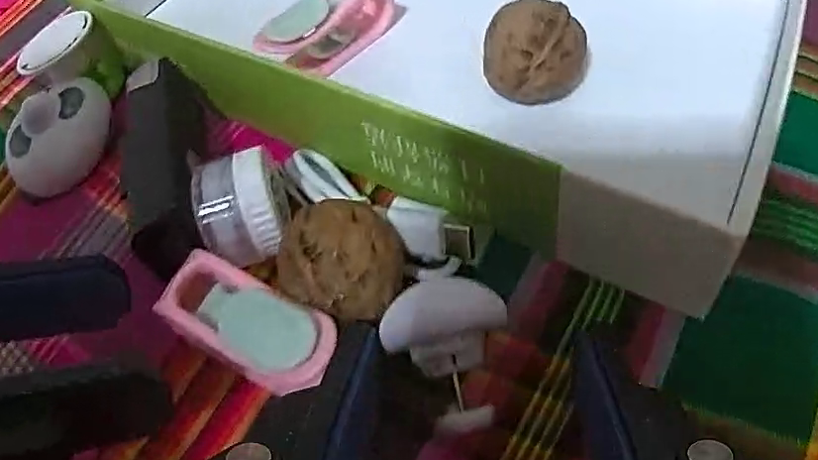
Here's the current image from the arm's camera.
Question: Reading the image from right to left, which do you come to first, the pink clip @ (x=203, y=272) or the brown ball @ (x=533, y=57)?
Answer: the brown ball

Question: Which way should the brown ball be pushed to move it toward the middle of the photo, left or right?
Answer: left

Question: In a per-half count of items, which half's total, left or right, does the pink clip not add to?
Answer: right

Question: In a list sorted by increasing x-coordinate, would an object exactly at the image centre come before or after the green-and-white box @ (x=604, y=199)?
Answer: before

